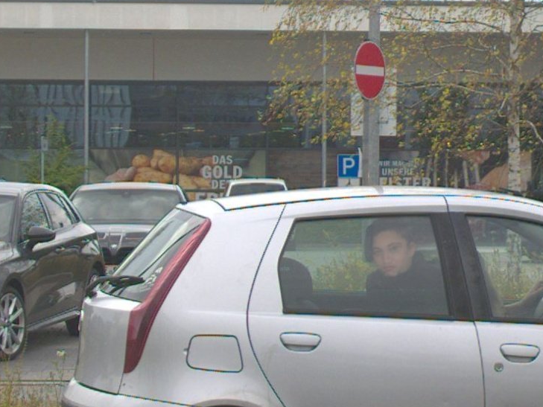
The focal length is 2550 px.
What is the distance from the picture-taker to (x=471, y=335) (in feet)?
34.4

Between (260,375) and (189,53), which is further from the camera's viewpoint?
(189,53)

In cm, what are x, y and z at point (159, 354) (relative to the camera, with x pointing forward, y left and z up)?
(1028, 45, -60)

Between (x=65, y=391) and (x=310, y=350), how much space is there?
3.28ft

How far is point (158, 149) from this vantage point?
72.8 meters

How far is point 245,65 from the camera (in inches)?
2870

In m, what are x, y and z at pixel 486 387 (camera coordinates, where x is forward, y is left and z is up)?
(10.39, -0.87, -0.74)

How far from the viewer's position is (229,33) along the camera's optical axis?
2863 inches

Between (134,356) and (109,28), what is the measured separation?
5817 centimetres

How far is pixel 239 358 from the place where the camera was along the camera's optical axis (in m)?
10.3

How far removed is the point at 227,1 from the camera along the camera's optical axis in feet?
224

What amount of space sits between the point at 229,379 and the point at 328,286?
1.45 m

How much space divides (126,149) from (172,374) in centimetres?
6263

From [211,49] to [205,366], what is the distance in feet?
206

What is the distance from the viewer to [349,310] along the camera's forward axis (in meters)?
10.6

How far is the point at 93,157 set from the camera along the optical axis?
2862 inches

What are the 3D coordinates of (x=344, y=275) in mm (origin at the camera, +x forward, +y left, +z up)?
(11685, -335, -330)

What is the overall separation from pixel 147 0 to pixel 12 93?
636 centimetres

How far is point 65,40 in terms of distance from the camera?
238ft

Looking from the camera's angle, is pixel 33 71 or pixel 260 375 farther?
pixel 33 71
